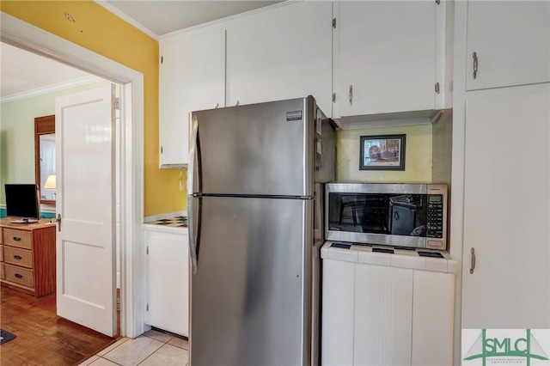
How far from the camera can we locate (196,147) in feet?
4.56

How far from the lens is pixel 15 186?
3.10m

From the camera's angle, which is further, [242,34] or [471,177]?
[242,34]

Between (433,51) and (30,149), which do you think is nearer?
(433,51)

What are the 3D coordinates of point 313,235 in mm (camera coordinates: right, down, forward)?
(186, 257, 1229)

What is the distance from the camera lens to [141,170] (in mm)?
2008

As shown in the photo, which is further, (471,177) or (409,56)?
(409,56)

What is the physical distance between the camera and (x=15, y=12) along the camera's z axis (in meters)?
1.31

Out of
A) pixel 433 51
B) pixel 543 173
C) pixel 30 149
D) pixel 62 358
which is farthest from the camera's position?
pixel 30 149

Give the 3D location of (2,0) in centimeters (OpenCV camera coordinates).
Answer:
(-136, -91, 126)

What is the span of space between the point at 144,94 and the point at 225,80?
709 millimetres

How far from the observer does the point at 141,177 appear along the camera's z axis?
2.00 meters

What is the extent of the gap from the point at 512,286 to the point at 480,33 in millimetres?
1149

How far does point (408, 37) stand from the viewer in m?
1.38

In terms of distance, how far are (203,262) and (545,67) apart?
1823 mm

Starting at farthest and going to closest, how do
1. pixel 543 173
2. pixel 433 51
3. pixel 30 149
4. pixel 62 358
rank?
1. pixel 30 149
2. pixel 62 358
3. pixel 433 51
4. pixel 543 173

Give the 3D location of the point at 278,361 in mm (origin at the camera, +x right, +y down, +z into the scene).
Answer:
(15, 864, 1225)

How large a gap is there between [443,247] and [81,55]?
2.38 metres

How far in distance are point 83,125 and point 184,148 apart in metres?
0.89

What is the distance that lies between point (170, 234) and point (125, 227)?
39 centimetres

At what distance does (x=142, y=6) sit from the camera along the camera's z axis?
1.74 m

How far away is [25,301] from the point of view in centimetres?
264

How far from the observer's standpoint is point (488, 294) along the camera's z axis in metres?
1.15
